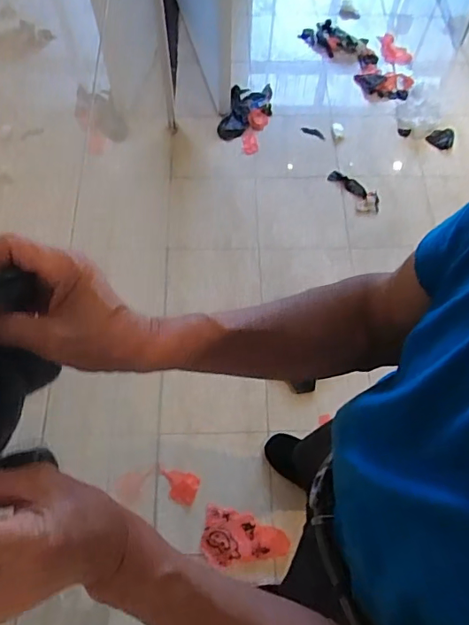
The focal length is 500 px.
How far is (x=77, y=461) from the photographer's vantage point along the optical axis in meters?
1.26

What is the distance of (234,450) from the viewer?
1.32 meters

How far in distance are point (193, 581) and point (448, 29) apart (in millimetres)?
2403

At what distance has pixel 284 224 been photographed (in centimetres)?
161.4

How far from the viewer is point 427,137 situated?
5.333 feet

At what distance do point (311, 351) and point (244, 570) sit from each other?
0.97 meters

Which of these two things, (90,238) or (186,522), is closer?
(186,522)

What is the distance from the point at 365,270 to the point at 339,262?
0.255 feet

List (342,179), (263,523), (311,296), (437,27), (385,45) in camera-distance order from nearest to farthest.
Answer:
(311,296) → (263,523) → (342,179) → (385,45) → (437,27)

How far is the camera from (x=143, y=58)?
1.88 m

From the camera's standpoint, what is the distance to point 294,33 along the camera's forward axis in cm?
213.7

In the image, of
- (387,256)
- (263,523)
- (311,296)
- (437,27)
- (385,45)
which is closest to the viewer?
(311,296)

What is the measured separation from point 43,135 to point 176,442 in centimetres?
133.2

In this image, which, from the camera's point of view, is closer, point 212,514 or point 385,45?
point 212,514

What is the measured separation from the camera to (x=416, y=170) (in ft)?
5.20

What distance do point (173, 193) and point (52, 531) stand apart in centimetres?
153.6

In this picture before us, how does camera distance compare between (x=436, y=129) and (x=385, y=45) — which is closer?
(x=436, y=129)

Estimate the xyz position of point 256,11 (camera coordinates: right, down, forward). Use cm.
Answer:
(8.9, -123.0, 203.5)

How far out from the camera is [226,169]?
1717 millimetres

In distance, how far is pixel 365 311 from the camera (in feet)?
1.29

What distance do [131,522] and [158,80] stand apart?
75.32 inches

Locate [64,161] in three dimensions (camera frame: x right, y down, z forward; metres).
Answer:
(-0.678, -0.601, 1.985)

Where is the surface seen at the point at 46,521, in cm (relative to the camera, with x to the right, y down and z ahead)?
(-10.4, 11.6, 27.6)
